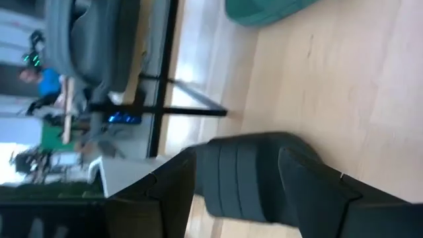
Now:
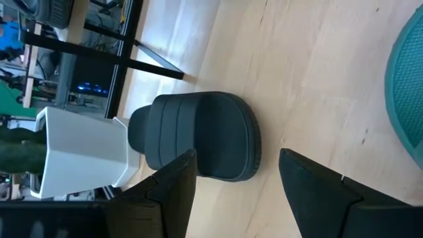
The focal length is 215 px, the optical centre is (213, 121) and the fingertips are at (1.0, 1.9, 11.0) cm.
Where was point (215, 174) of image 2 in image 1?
[284, 221]
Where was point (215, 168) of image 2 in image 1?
[282, 213]
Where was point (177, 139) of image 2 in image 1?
[239, 185]
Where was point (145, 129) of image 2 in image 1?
[201, 175]
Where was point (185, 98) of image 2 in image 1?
[241, 143]
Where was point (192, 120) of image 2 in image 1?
[253, 165]
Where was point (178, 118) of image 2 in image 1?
[237, 164]
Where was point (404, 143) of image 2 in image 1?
out of view
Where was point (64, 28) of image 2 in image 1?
[122, 93]
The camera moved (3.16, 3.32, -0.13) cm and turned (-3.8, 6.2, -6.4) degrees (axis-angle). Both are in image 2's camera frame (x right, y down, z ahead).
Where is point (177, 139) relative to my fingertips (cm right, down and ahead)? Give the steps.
Same point in image 1: (239, 185)
Lens distortion: small
Without the rotation = (239, 185) rotated by (3.8, -6.2, 6.4) degrees = (209, 171)
Disparity in x = 209 − 177 = 32 px
Pixels from centre = 209 − 213 = -4 px
Depth = (focal length × move right − pixels from centre × move ahead) ÷ disparity = (215 × 3.16 − (-4) × (-0.13)) ÷ 32 = (679.4 − 0.52) ÷ 32 = 678.88 ÷ 32 = 21.2 cm
Right of the camera = (x − centre x) × depth ÷ focal length = (177 − 213) × 21.2 ÷ 215 = -3.5 cm
Down from the camera = (y − centre y) × depth ÷ focal length = (139 − 121) × 21.2 ÷ 215 = 1.8 cm
Offset = (right, down, depth) − fingertips = (-3.5, 1.8, 21.2) − (1.0, 1.9, 11.0) = (-4.5, -0.1, 10.2) cm
Between the fingers? no
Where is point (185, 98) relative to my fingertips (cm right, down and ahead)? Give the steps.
Same point in image 1: (241, 143)
Lens distortion: small
Without the rotation = (241, 143) rotated by (3.8, -6.2, 6.4) degrees = (216, 130)
Disparity in y = 130 − 98 = 32 px
Pixels from centre = 130 − 121 = 9 px
Depth = (focal length × move down − pixels from centre × move ahead) ÷ disparity = (215 × 3.32 − 9 × (-0.13)) ÷ 32 = (713.8 − (-1.17)) ÷ 32 = 714.97 ÷ 32 = 22.3 cm
Right of the camera = (x − centre x) × depth ÷ focal length = (185 − 213) × 22.3 ÷ 215 = -2.9 cm
Down from the camera = (y − centre y) × depth ÷ focal length = (98 − 121) × 22.3 ÷ 215 = -2.4 cm
Offset = (right, down, depth) − fingertips = (-2.9, -2.4, 22.3) − (1.0, 1.9, 11.0) = (-3.9, -4.3, 11.3) cm
Between the fingers? no
